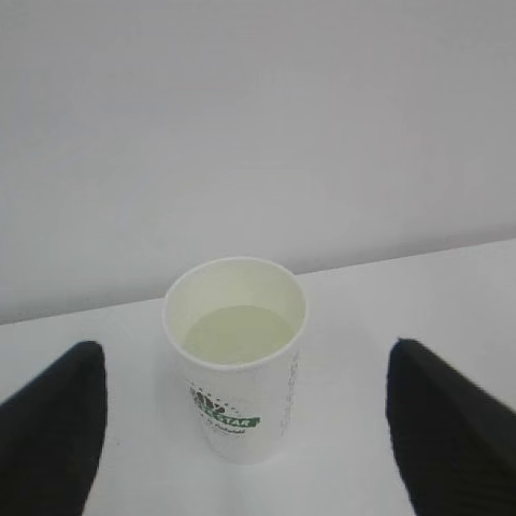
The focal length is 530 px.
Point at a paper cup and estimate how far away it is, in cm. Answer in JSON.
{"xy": [242, 400], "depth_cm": 28.9}
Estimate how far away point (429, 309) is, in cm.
44.0
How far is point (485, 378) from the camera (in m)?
0.383
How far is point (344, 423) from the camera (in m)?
0.363
